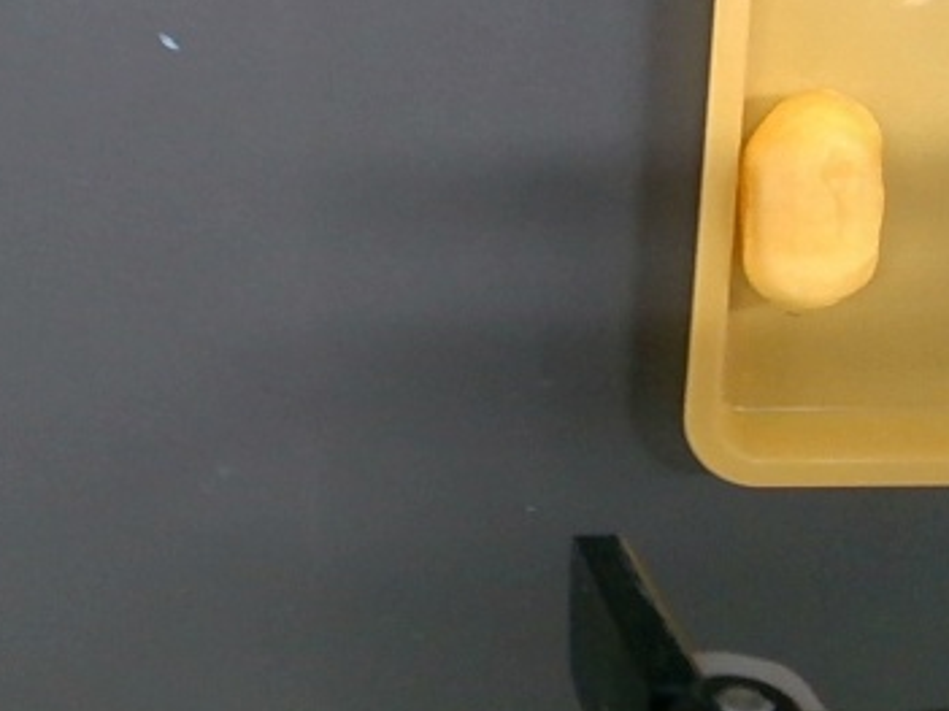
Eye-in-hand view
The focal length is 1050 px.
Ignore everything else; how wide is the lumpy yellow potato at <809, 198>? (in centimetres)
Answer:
around 5.4 cm
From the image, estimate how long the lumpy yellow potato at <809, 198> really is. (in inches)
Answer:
around 3.4 in
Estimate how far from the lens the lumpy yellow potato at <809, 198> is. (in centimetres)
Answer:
around 40.8 cm
